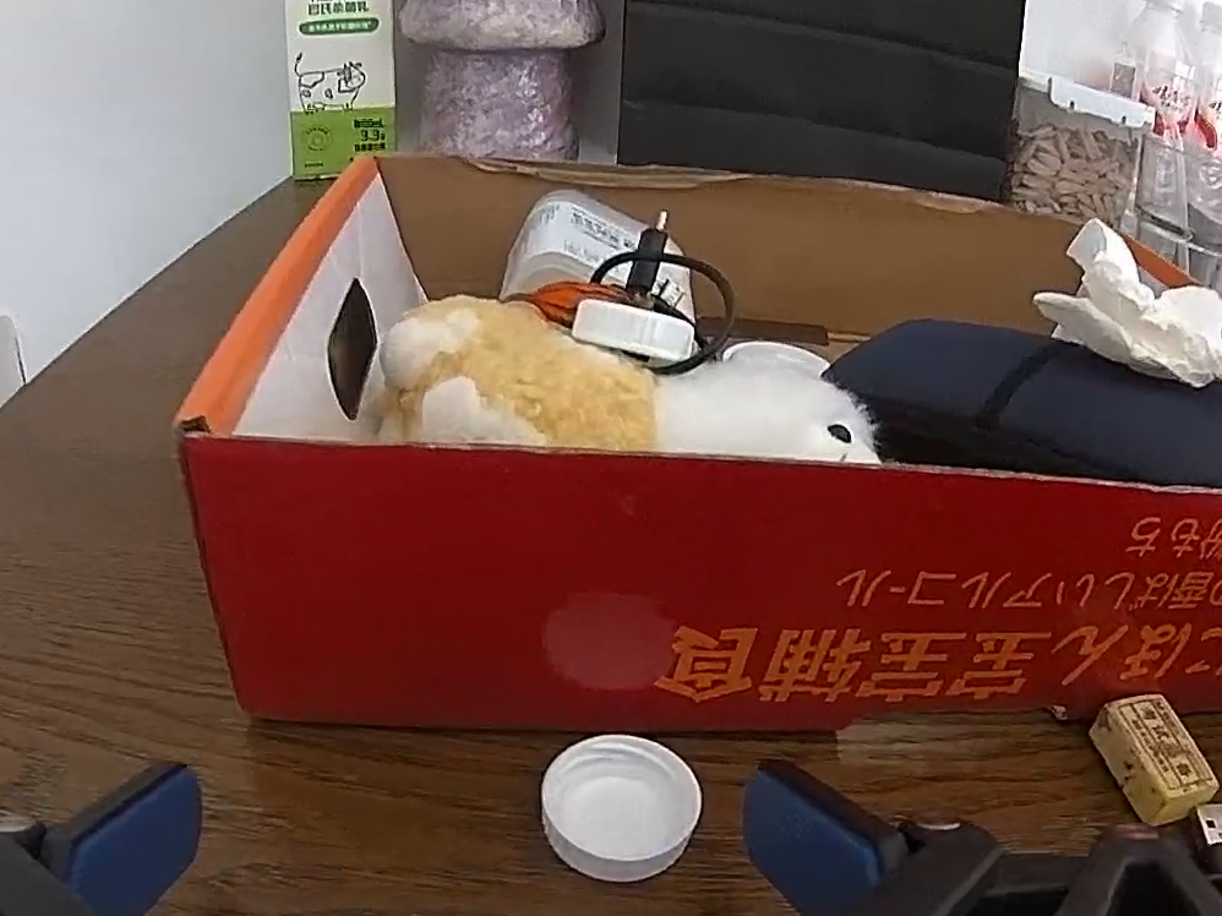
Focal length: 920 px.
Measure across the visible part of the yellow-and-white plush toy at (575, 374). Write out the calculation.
Real size ≈ 12.1 cm
Edge pixels: (381, 366), (836, 387)
Size in the image = √((836 − 381)² + (387 − 366)²) = 455 px
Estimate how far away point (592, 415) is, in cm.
19.3
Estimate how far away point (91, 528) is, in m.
0.26
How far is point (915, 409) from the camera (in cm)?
23.8
